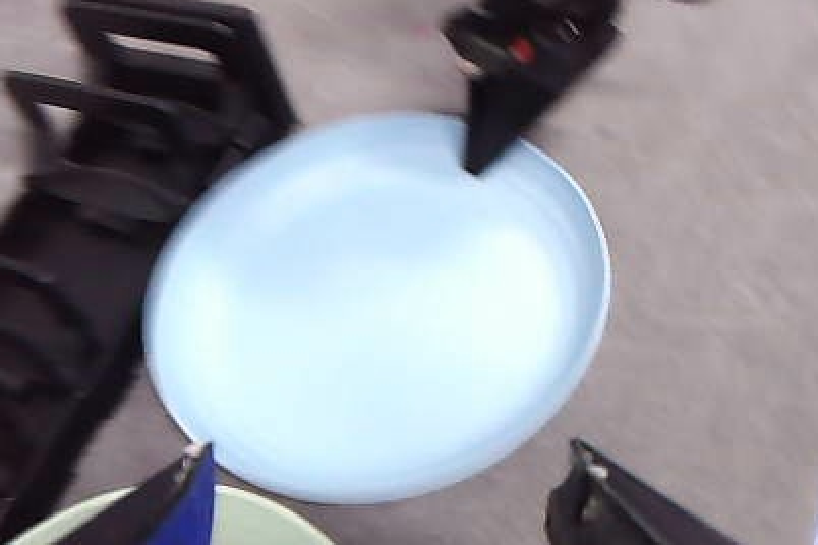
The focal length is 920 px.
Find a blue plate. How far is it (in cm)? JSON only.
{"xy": [371, 316], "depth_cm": 42.0}
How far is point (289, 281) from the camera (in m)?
0.441
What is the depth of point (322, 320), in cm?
42.5
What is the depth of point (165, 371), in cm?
40.6
